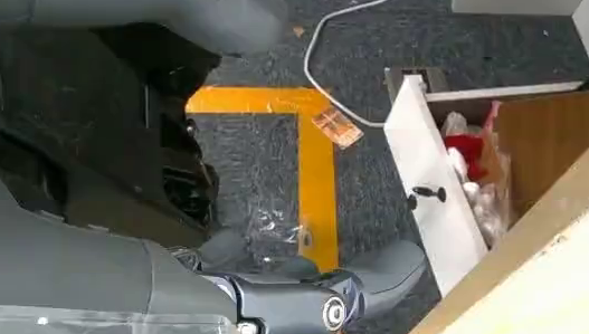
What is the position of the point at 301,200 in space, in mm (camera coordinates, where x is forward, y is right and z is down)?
(830, 11, 57)

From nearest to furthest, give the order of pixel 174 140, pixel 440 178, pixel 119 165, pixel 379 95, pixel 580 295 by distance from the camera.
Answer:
pixel 580 295 → pixel 119 165 → pixel 174 140 → pixel 440 178 → pixel 379 95

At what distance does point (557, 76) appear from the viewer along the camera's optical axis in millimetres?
1091

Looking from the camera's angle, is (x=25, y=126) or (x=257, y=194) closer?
(x=25, y=126)

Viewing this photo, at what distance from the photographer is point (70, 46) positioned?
25.7cm

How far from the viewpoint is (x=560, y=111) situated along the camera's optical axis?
690 mm

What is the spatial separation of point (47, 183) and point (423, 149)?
2.096 ft

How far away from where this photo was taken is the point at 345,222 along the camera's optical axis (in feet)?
2.679

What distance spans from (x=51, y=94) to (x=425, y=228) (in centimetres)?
66.8

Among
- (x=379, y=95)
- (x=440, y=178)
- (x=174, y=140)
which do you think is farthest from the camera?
(x=379, y=95)

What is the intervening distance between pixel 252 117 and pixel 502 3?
0.689 meters

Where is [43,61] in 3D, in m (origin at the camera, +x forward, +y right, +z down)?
(0.232, -0.121, -0.051)

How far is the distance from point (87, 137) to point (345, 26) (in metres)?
0.928

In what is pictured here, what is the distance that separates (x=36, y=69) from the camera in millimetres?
226

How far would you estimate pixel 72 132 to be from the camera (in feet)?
0.777

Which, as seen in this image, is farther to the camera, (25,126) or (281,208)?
(281,208)

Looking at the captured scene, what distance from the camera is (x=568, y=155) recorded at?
70.2cm

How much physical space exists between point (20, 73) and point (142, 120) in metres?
0.096

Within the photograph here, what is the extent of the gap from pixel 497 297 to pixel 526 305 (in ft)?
0.070

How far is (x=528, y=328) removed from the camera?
9.35 inches

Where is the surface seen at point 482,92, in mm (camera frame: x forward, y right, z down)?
(831, 323, -129)

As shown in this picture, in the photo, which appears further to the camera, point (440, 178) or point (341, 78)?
point (341, 78)

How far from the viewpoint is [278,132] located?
0.906m
